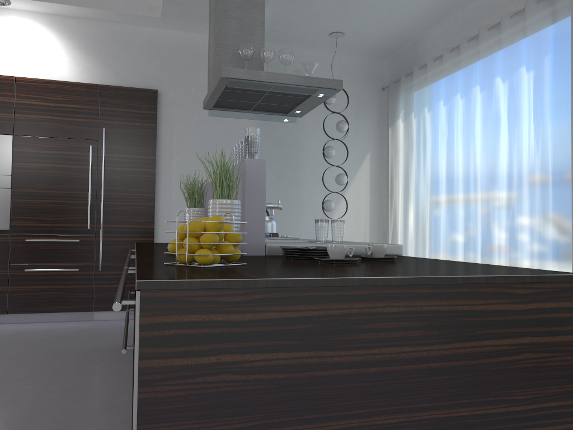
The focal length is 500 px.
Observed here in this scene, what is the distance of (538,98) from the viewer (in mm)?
4434

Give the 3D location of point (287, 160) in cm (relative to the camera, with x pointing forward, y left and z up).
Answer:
(682, -1, 75)

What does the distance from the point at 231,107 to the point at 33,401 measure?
8.79 ft

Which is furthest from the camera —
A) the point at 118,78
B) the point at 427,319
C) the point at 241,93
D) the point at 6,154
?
the point at 118,78

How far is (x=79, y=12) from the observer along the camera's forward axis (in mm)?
5127

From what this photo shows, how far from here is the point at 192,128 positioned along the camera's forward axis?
5.60 meters

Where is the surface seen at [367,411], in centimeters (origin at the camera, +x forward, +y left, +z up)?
(125, -20, -49)

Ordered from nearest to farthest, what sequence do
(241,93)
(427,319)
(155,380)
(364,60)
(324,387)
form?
(155,380) < (324,387) < (427,319) < (241,93) < (364,60)

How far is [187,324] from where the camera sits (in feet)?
3.68

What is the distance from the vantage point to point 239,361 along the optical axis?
1155 mm

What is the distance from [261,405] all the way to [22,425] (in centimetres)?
186

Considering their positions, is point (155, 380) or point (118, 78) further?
point (118, 78)

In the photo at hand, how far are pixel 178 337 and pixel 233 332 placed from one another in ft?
0.41

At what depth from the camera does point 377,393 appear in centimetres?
126

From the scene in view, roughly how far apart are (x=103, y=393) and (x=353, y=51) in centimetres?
561

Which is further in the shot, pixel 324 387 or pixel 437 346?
pixel 437 346

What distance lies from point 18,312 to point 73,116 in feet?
6.78

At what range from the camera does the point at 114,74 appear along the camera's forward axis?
5.37m

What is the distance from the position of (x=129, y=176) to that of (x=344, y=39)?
332cm

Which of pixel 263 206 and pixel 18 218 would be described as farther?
pixel 18 218

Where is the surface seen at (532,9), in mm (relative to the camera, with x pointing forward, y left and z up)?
(4494, -2232, 1862)

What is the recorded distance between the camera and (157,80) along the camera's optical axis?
5496 mm

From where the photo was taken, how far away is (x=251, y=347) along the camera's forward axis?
1164 millimetres
